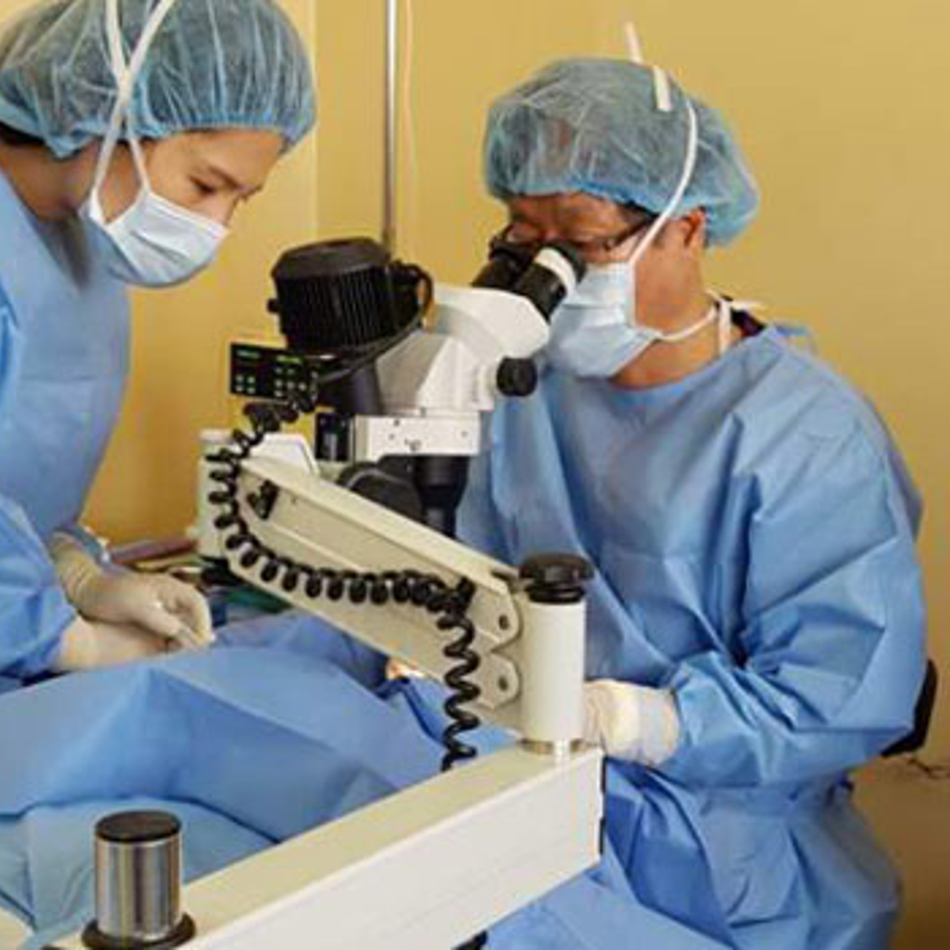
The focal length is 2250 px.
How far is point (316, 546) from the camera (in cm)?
144.1
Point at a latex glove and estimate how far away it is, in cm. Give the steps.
Position in the image: (131, 598)
Opposite edges: (52, 563), (213, 636)
Size in the image = √((213 - 52)² + (636 - 563)²) = 177 px
Physical size ≈ 14.7 cm
Distance = focal length × physical size / size in the image = 2250 × 14.7 / 177 = 186.9 cm
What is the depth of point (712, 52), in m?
2.458
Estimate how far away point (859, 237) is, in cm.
238.5
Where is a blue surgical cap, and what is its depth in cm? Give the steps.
Position in the image: (614, 145)
Opposite edges: (489, 112), (755, 185)
Size in the image = √((755 - 489)² + (185 - 112)²) = 276 px
Physical size ≈ 23.1 cm
Distance = focal length × physical size / size in the image = 2250 × 23.1 / 276 = 188.3 cm
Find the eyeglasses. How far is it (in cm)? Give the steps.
Position in the image: (579, 248)
Opposite edges: (495, 242), (650, 226)
Size in the image = √((650 - 495)² + (242 - 226)²) = 156 px
Physical size ≈ 13.1 cm
Distance = focal length × physical size / size in the image = 2250 × 13.1 / 156 = 188.9 cm
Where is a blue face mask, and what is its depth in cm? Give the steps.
Position in the image: (612, 299)
Opposite edges: (576, 375), (698, 118)
Size in the image = √((698 - 576)² + (375 - 118)²) = 284 px
Physical size ≈ 24.0 cm
Distance = focal length × physical size / size in the image = 2250 × 24.0 / 284 = 190.1 cm
